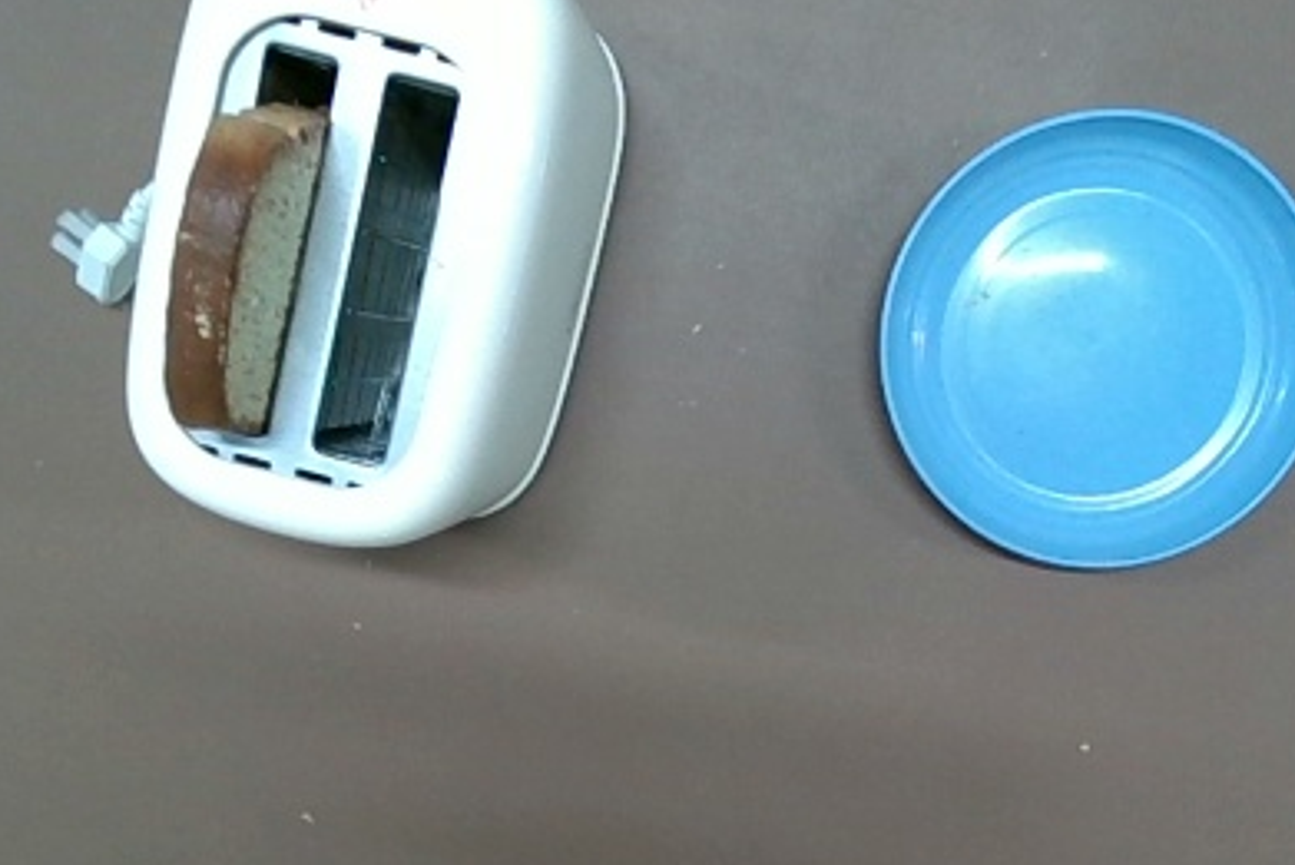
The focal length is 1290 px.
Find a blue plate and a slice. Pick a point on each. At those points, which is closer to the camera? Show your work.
Blue plate: pixel (1107, 313), depth ~ 57.1 cm
Slice: pixel (259, 160), depth ~ 38.8 cm
Depths: 38.8 < 57.1
Answer: slice
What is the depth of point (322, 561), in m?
0.610
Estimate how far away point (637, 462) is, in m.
0.597
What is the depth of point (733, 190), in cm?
57.6
